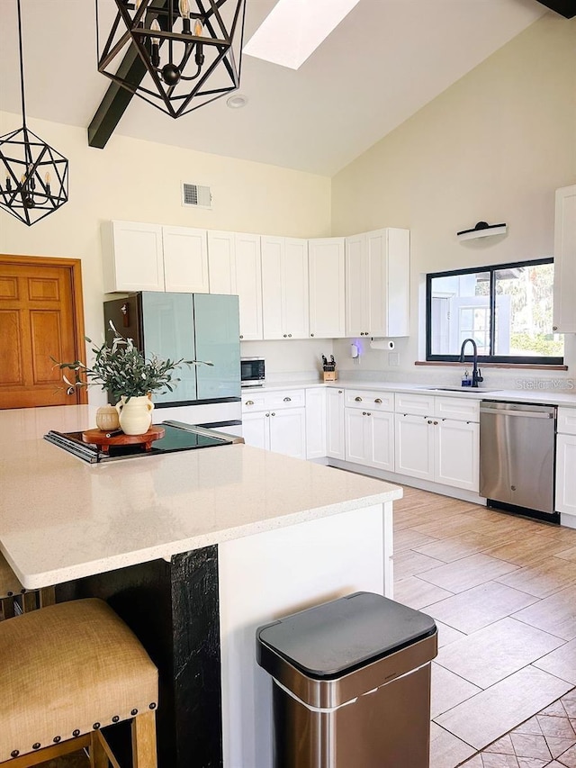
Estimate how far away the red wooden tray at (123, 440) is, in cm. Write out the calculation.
Edge pixels: (82, 440), (163, 435)
Actual size ≈ 30.4 cm
Size in pixels = √((163 - 82)² + (440 - 435)²) = 81 px
Focal length ≈ 570 px
Distance = focal length × actual size / size in pixels = 570 × 30.4 / 81 = 213.9 cm
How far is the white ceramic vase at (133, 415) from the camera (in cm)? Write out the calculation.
Edge pixels: (135, 396), (135, 436)
Actual size ≈ 14.8 cm
Size in pixels = 436 - 396 = 40 px
Distance = focal length × actual size / size in pixels = 570 × 14.8 / 40 = 210.9 cm
